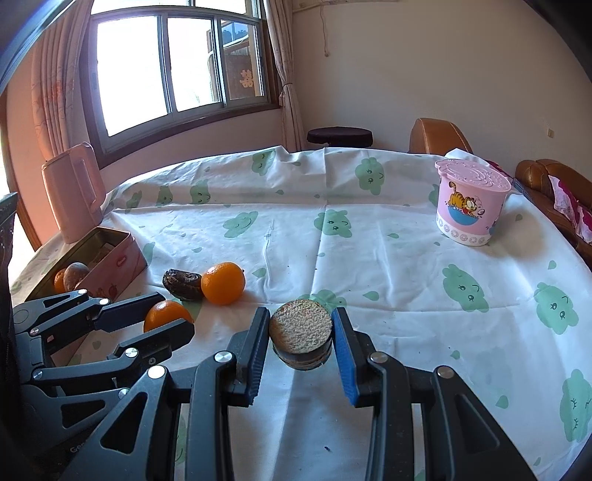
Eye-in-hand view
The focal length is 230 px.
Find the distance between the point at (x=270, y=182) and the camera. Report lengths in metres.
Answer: 0.339 metres
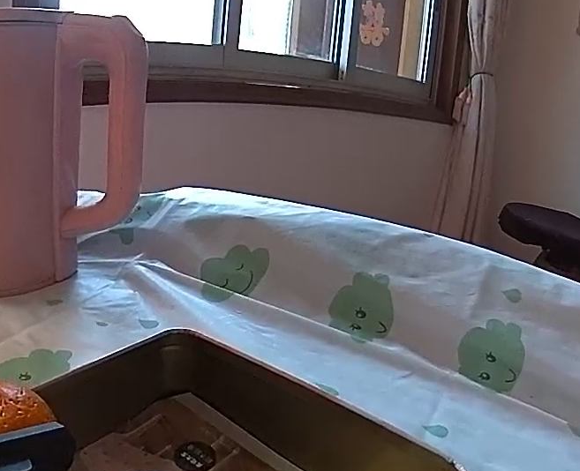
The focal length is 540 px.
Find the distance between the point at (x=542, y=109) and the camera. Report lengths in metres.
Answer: 2.260 metres
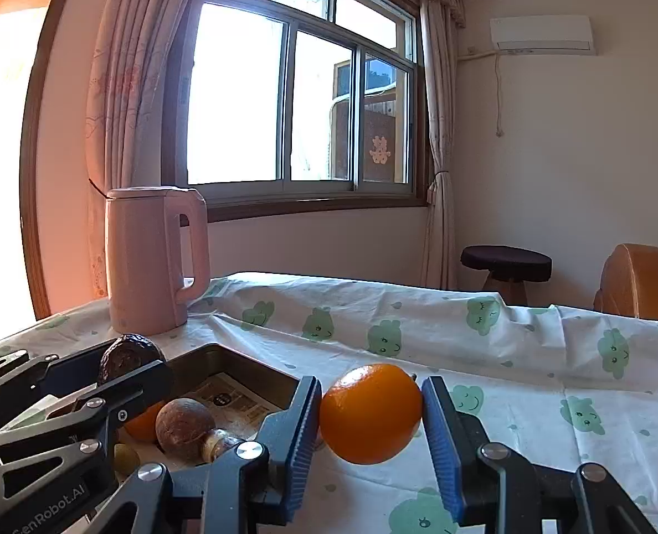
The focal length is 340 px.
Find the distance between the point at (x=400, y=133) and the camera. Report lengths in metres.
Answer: 2.253 metres
